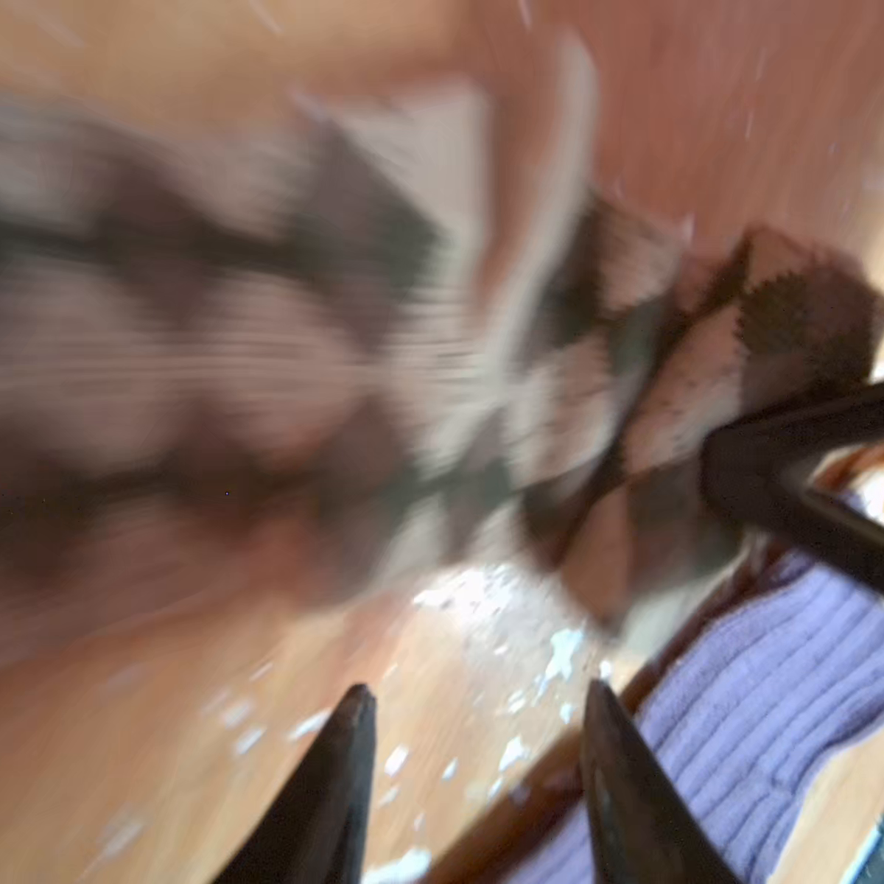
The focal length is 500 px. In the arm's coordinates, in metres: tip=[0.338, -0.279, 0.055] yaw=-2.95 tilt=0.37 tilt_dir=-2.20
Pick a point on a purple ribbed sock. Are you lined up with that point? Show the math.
Purple ribbed sock: at (797, 673)
Spot straight below the gripper: (430, 611)
Error right in the picture: about 0.122 m
Error up in the picture: about -0.040 m
Picture right, in the arm's axes = (cos(yaw), sin(yaw)) = (cos(-2.95), sin(-2.95)) = (-0.982, -0.190)
Picture up, in the arm's axes = (-sin(yaw), cos(yaw)) = (0.190, -0.982)
Move = error right * picture right + error up * picture up = 0.122 * (-0.982, -0.190) + (-0.040) * (0.190, -0.982) = (-0.127, 0.016) m
New position = tip + move = (0.338, -0.279) + (-0.127, 0.016) = (0.211, -0.263) m
Distance to move = sqrt((-0.127)^2 + 0.016^2) = 0.128 m
Lined up (within 0.02 m)? 0.128 >= 0.02, so no
